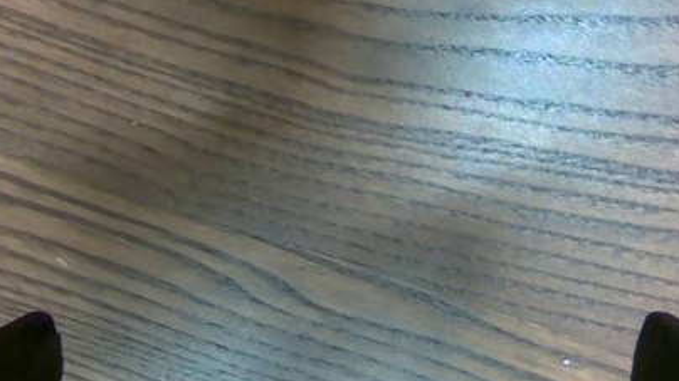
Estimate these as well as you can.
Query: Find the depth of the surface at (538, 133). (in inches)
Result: 5.7in
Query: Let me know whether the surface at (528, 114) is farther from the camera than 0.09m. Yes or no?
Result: Yes
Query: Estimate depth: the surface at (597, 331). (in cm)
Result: 15.6cm
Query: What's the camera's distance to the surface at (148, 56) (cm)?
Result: 14.6cm
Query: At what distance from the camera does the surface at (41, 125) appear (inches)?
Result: 6.0in
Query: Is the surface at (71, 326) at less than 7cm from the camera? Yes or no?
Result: No
